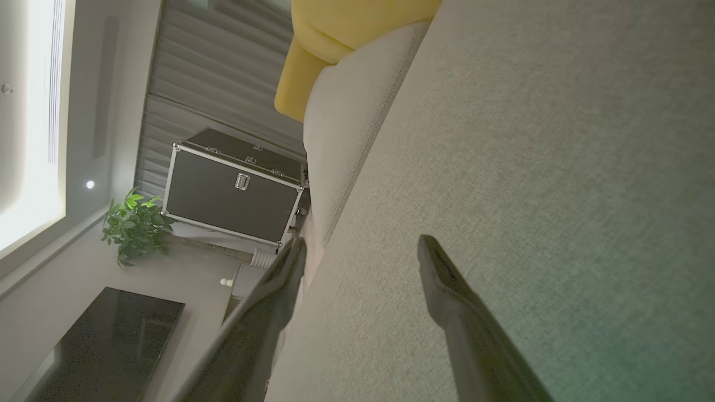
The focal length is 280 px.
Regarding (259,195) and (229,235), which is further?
(229,235)

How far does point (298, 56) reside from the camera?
2424 mm

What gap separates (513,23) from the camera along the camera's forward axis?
0.619 ft

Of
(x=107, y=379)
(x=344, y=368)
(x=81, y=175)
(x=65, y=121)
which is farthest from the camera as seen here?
(x=81, y=175)

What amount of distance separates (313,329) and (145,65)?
12.663 ft

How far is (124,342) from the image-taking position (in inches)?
86.23

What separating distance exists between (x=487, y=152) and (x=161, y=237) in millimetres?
3902

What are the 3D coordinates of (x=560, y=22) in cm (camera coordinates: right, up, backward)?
(11.6, 11.6, -15.2)

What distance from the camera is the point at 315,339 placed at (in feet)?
1.132

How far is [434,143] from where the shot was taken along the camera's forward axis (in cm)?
23.2

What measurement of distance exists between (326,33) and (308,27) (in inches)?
5.29

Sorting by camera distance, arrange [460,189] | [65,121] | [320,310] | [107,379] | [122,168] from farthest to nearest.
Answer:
[122,168] → [65,121] → [107,379] → [320,310] → [460,189]

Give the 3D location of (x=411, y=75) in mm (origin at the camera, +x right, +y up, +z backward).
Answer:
(70, 196, -362)

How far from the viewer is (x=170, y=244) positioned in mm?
3409

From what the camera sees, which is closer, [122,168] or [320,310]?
[320,310]

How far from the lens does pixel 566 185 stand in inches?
4.96

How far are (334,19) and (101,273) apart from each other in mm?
3237

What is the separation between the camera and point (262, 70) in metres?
3.184

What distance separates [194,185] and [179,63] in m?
1.585

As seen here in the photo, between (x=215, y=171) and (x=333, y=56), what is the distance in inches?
59.86

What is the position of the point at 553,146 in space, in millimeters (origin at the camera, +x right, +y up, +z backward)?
(98, 39, -136)

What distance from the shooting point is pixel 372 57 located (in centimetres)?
69.9
